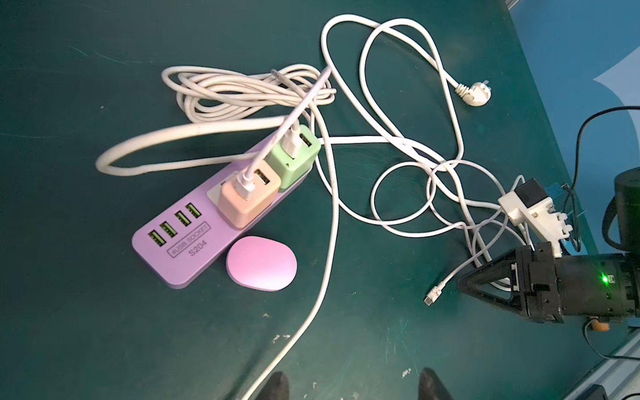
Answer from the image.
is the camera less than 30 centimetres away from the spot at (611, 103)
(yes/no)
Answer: No
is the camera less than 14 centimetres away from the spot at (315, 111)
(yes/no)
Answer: No
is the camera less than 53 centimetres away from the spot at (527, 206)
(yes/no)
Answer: Yes
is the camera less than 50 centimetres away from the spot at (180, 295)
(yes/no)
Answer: Yes
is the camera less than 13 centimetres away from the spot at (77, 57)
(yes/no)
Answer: No
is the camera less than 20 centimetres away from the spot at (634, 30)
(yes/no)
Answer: No
